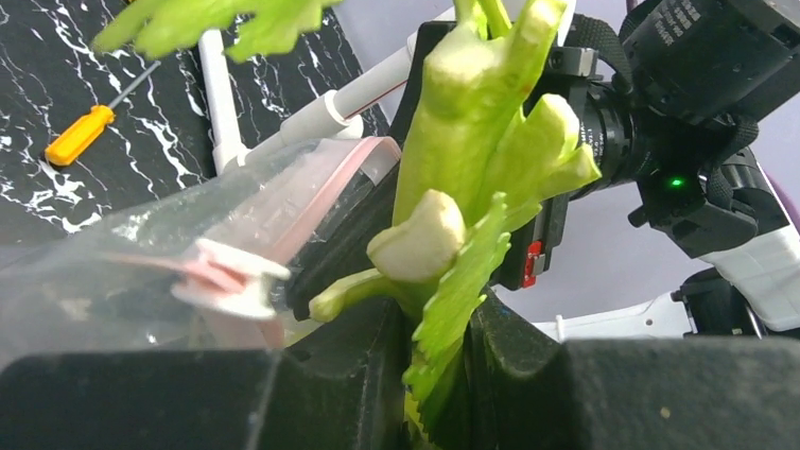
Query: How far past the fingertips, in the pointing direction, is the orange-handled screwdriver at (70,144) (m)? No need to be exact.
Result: Around 0.19 meters to go.
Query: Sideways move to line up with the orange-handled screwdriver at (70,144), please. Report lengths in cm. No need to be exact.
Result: I'd say 29 centimeters to the left.
